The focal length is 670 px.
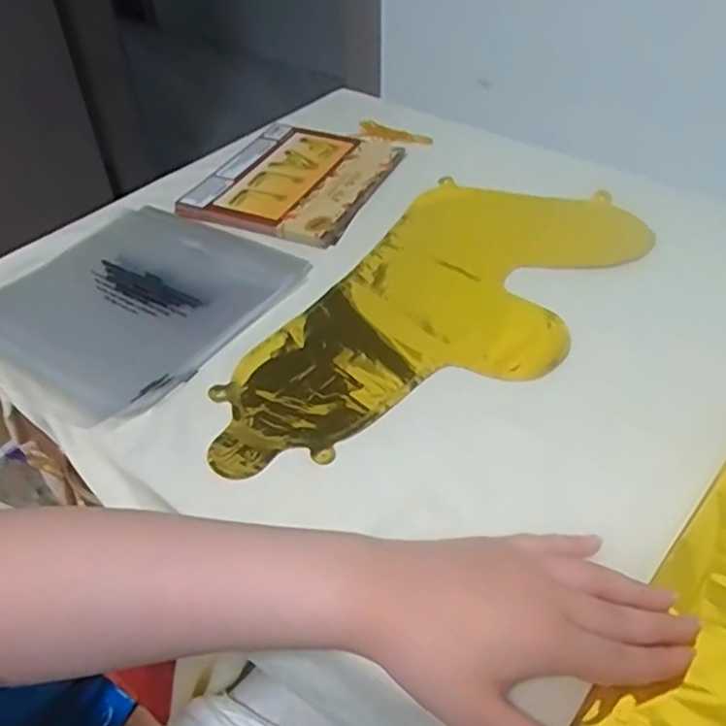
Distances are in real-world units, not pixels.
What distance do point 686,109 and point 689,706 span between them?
3.486 ft

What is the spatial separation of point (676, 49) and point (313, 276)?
866 mm

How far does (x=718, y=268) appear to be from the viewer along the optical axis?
0.57 meters

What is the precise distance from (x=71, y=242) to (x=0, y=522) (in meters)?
0.35

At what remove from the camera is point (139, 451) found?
1.424 feet

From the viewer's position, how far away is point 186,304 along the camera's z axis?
553mm

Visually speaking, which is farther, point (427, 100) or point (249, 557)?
point (427, 100)

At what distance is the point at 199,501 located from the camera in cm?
41.5

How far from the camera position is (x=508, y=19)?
103.6cm

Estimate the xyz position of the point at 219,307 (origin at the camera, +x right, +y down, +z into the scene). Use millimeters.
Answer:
(-118, -46, 548)

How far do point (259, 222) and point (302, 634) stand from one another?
42.0 centimetres

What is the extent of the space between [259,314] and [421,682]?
31.4cm

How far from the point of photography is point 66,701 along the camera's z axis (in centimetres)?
96.2

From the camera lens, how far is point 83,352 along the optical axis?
1.679ft

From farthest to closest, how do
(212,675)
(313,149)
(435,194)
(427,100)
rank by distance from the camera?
(427,100) → (313,149) → (435,194) → (212,675)

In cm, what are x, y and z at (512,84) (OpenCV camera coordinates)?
(23.9, -44.4, 106.6)

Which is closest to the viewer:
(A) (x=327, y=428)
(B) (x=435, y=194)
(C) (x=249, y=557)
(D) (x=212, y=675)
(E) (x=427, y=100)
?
(C) (x=249, y=557)

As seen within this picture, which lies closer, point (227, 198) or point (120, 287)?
point (120, 287)

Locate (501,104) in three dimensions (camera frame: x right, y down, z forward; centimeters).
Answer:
(22.2, -41.5, 107.1)

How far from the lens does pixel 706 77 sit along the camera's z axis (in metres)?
1.10

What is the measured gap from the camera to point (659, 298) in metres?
0.55

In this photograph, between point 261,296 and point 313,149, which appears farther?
point 313,149

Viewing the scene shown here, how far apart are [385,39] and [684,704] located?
958 mm
